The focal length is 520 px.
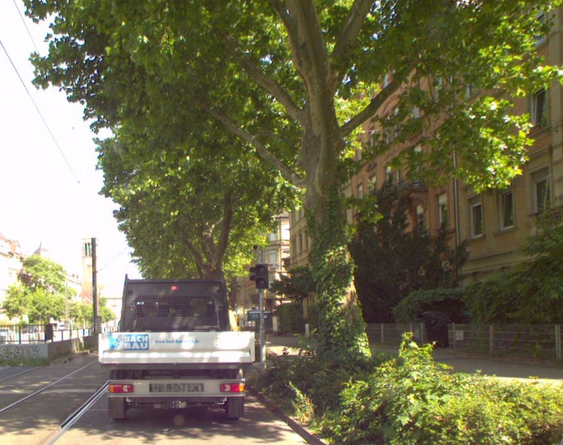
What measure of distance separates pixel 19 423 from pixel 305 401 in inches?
175

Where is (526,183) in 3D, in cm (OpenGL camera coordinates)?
(983, 133, -2566)

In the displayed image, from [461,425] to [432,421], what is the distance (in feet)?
0.77

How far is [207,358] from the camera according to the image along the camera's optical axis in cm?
666

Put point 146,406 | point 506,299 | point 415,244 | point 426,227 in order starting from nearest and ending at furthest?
point 146,406 → point 506,299 → point 415,244 → point 426,227

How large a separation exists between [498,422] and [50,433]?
5215 mm

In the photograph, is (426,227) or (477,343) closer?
(477,343)

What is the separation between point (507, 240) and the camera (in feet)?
87.2

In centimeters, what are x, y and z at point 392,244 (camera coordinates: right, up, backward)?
(476, -115, -2595)

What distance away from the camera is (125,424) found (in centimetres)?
680

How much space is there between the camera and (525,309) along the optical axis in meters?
15.1

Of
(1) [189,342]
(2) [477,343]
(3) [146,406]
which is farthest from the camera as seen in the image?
(2) [477,343]

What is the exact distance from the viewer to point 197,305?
9267 millimetres

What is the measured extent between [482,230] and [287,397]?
889 inches

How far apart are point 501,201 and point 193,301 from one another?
21478 mm

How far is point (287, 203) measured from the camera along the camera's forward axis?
2449 centimetres

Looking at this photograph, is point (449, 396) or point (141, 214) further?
point (141, 214)

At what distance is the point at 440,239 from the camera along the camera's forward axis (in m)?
27.0

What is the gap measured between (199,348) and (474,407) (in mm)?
3198

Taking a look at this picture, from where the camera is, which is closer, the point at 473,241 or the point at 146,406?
the point at 146,406

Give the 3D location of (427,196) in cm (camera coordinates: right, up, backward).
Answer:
(794, 119, -3376)

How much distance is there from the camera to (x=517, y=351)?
1673 centimetres

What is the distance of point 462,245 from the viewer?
2683 centimetres
